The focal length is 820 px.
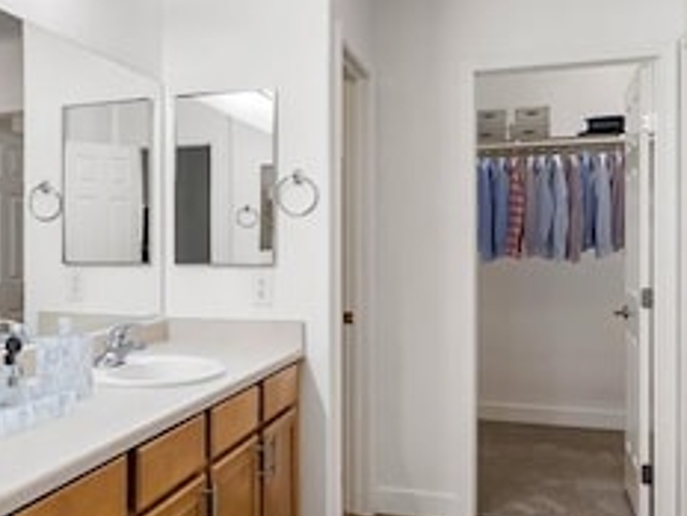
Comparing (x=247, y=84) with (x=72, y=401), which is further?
(x=247, y=84)

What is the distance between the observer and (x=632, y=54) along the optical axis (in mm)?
3589

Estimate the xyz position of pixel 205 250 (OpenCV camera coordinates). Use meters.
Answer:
(-0.52, -0.03, 2.97)

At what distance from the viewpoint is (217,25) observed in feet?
9.82

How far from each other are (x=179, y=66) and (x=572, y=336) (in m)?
3.57

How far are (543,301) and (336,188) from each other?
303 cm

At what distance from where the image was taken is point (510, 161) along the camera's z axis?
212 inches

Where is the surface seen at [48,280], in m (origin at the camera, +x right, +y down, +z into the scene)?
(-0.90, 0.07, 2.35)

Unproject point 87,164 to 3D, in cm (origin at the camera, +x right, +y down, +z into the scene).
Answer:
(-85, -31, 256)

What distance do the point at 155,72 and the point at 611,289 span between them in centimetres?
368

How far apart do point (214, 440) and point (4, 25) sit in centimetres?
124

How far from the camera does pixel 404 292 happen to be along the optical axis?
3.77m

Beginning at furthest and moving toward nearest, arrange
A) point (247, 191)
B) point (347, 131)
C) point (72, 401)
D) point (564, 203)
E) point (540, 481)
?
point (564, 203), point (540, 481), point (347, 131), point (247, 191), point (72, 401)

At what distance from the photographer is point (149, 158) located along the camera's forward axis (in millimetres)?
2922

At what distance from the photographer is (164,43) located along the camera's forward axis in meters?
3.03

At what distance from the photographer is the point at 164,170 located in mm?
2987

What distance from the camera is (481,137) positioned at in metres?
5.50

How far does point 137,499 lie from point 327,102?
1.68 m

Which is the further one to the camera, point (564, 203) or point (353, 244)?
point (564, 203)

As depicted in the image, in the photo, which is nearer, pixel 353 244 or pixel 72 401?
pixel 72 401

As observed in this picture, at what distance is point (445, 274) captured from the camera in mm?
3738

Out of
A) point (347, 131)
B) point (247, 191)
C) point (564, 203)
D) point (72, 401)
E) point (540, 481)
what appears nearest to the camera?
point (72, 401)

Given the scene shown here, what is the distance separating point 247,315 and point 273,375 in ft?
1.45
